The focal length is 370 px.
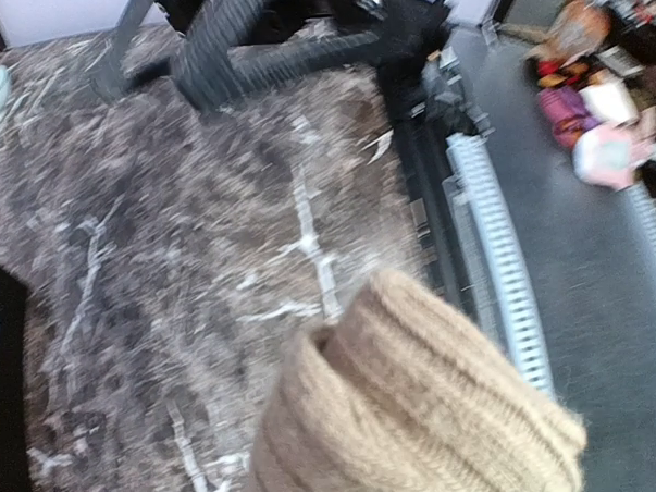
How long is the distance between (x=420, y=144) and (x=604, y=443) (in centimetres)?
43.0

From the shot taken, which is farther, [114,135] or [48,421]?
[114,135]

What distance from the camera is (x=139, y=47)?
18.67 inches

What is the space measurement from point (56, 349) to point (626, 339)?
64.7cm

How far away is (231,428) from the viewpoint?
0.910 feet

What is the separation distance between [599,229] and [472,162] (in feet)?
0.731

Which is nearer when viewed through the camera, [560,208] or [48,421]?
[48,421]

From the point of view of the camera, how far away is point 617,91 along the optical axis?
18.34 inches

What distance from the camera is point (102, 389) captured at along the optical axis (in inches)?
10.64

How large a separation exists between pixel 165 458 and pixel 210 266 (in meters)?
0.180

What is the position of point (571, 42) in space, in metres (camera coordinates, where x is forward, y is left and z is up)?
(0.553, -0.483, 0.399)

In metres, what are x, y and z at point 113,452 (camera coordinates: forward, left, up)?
(0.248, 0.182, -0.176)

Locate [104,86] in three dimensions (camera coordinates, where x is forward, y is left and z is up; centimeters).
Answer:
(14.3, 10.4, 7.5)

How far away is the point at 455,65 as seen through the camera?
54.1cm

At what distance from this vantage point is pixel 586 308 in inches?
14.88

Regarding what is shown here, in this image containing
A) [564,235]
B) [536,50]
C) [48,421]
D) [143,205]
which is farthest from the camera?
[536,50]

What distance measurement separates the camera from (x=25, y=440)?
22.8 centimetres

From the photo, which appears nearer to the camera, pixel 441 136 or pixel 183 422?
pixel 183 422

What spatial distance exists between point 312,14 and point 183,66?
0.338 ft

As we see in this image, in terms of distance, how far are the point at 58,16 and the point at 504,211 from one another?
2.760 feet

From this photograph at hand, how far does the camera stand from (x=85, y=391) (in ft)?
0.871

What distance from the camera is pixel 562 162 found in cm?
48.8

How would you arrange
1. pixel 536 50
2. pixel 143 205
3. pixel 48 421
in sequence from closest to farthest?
1. pixel 48 421
2. pixel 143 205
3. pixel 536 50
